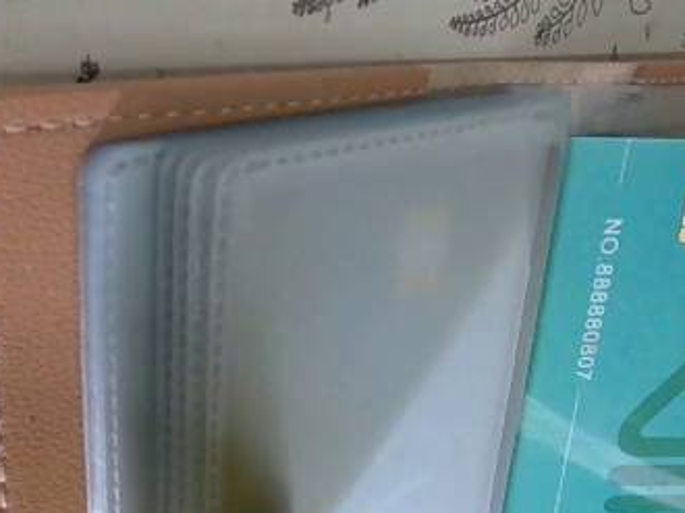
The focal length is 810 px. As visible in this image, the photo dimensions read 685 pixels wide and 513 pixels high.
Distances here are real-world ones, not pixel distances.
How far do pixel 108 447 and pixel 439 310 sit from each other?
0.04 m

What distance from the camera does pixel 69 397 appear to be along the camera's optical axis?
7.4cm

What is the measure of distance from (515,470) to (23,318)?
8.8 centimetres

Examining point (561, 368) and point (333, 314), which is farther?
point (561, 368)

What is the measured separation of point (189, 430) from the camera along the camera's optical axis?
7.9 centimetres

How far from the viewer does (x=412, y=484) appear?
11.0 cm

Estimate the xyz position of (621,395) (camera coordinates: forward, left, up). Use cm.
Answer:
(13.3, -4.4, -2.2)

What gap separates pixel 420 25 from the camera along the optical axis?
100 millimetres

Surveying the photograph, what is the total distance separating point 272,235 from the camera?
0.254 feet

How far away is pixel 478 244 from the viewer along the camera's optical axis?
105mm

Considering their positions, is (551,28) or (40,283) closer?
(40,283)

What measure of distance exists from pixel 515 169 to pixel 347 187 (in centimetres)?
3.1

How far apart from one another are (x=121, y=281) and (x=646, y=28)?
10.2cm

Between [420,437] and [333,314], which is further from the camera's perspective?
[420,437]

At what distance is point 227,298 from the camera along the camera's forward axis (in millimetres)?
75

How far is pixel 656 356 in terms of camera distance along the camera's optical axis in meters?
0.13

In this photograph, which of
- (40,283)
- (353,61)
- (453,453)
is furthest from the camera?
(453,453)

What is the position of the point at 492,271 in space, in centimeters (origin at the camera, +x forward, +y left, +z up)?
(10.9, -2.0, -0.2)

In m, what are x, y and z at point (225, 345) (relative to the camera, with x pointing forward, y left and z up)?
(0.077, 0.011, -0.009)

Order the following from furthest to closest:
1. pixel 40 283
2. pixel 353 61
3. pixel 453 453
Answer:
pixel 453 453
pixel 353 61
pixel 40 283

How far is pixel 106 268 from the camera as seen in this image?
7.1 centimetres

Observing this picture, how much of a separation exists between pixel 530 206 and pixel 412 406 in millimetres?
31

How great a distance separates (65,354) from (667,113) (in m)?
0.10
